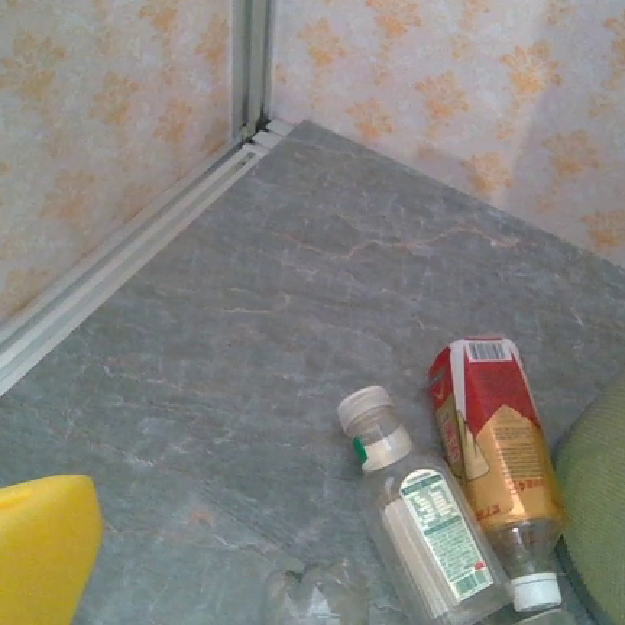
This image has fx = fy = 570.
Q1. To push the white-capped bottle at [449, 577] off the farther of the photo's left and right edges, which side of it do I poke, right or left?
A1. right

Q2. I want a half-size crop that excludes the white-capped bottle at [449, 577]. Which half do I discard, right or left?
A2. right

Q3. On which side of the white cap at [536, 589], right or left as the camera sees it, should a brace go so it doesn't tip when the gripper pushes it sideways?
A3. right

